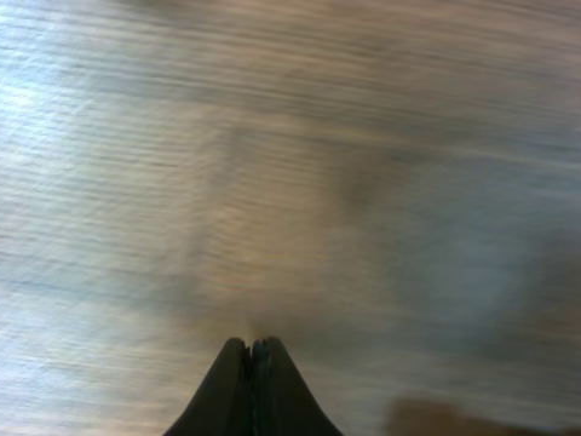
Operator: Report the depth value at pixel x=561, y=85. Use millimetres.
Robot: About 103 mm.
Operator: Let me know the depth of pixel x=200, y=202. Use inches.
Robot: About 3.8 in.
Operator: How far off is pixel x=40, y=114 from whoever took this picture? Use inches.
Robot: About 3.4 in.
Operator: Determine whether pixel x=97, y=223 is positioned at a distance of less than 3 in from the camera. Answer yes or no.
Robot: No.
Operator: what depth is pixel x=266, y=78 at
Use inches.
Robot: About 3.6 in.
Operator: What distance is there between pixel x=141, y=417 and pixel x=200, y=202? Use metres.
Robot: About 0.064 m.
